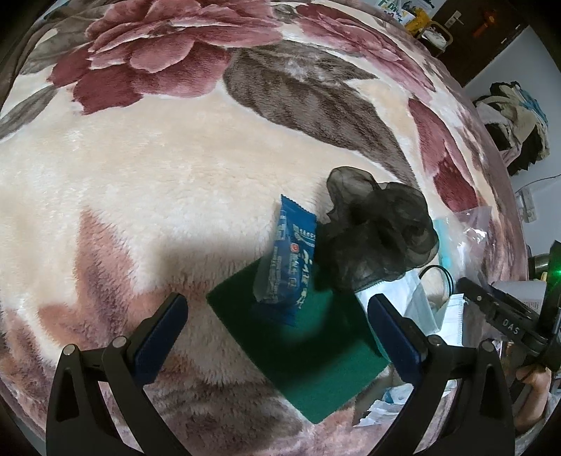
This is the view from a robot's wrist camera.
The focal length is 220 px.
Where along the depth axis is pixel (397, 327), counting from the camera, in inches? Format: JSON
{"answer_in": 3.0}
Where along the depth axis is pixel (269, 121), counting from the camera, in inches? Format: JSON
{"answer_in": 8.3}
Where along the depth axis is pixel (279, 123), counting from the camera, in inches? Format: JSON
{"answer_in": 8.3}
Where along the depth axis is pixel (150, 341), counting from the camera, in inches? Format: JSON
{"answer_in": 2.6}
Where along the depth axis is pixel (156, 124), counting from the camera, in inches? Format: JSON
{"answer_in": 6.7}
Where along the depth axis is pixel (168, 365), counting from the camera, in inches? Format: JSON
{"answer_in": 4.7}
